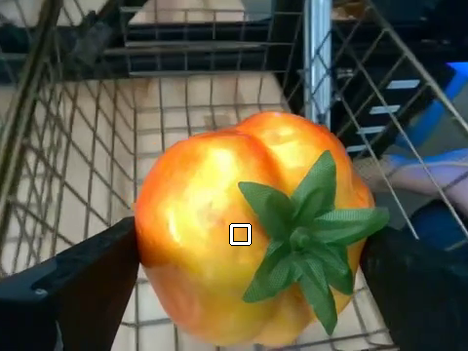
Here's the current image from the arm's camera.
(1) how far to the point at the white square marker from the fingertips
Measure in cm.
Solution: 2.8 cm
